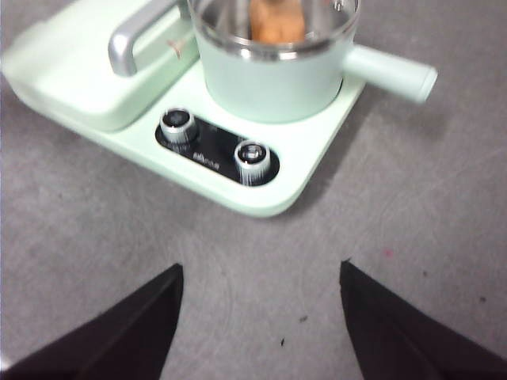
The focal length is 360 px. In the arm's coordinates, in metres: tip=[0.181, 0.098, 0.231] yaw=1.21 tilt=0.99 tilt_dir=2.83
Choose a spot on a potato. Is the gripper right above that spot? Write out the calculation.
Potato: at (277, 21)
Spot straight below the gripper: (277, 372)
Gap right in the image ≈ 0.009 m
Gap up in the image ≈ 0.268 m
Image right, in the arm's axes = (cos(yaw), sin(yaw)) = (cos(1.21), sin(1.21)) = (0.353, 0.936)
Image up, in the arm's axes = (-sin(yaw), cos(yaw)) = (-0.936, 0.353)
Move = gap right × image right + gap up × image up = 0.009 × (0.353, 0.936) + 0.268 × (-0.936, 0.353) = (-0.248, 0.103) m
New position = tip + move = (0.181, 0.098) + (-0.248, 0.103) = (-0.067, 0.201) m
Length of the move = √((-0.248)² + 0.103²) = 0.269 m
Lined up (within 0.02 m)? 0.269 ≥ 0.02, so no
